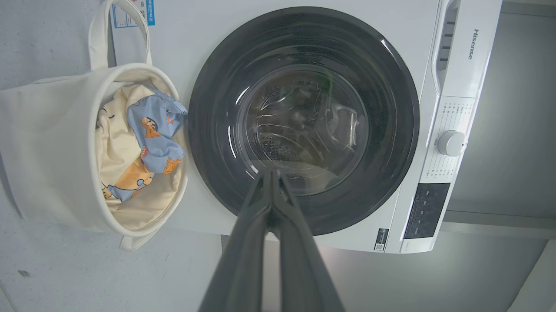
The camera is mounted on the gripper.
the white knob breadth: 0.051 metres.
